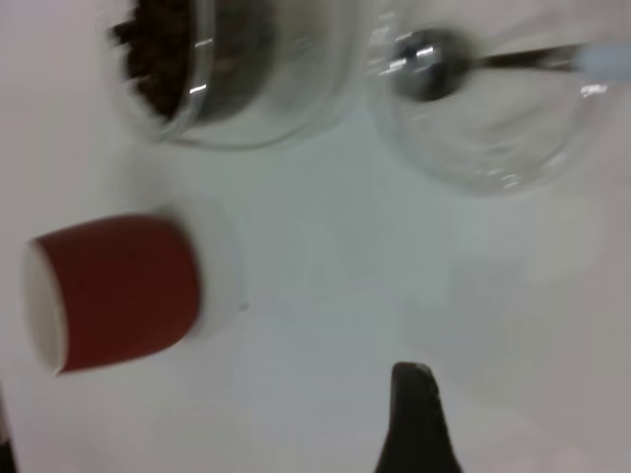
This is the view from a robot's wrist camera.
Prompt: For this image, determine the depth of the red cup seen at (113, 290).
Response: 0.346 m

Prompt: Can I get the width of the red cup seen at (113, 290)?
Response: 0.114 m

